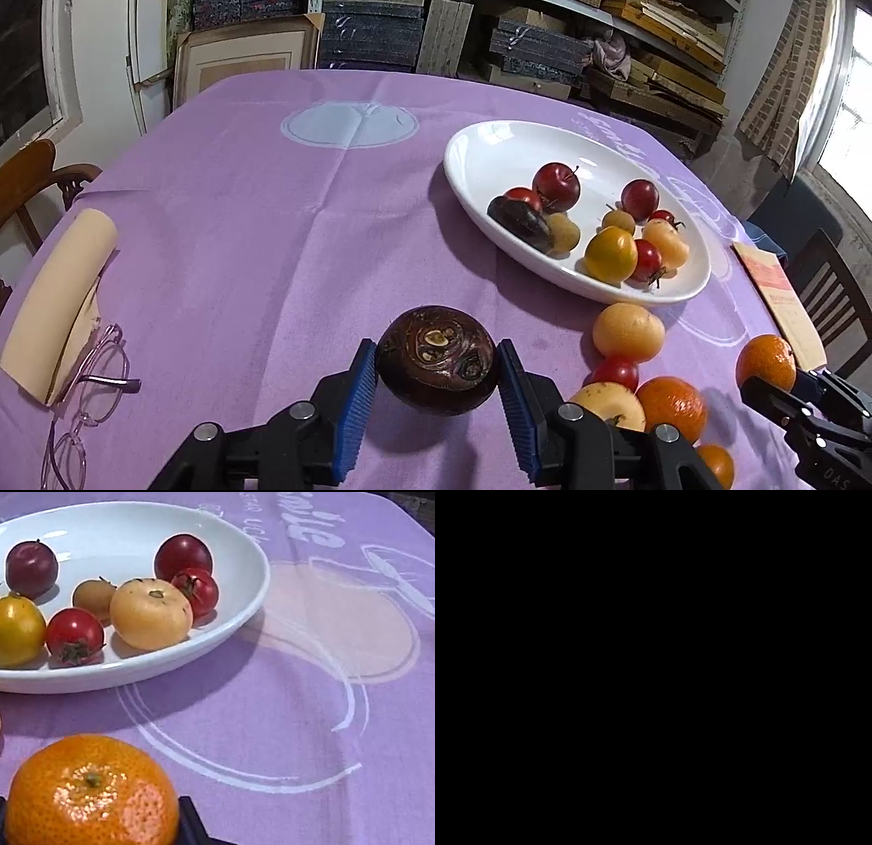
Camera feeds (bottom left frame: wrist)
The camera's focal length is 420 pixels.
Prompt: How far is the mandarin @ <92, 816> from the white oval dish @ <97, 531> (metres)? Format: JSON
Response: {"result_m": 0.320}

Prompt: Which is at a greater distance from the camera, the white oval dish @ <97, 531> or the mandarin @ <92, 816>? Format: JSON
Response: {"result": "white oval dish"}

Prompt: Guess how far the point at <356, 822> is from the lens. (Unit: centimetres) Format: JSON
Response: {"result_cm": 17.0}

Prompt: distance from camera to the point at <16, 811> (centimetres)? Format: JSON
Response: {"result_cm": 8.9}

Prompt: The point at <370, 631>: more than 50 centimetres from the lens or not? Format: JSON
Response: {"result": false}

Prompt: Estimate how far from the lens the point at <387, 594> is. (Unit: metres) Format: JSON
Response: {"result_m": 0.345}

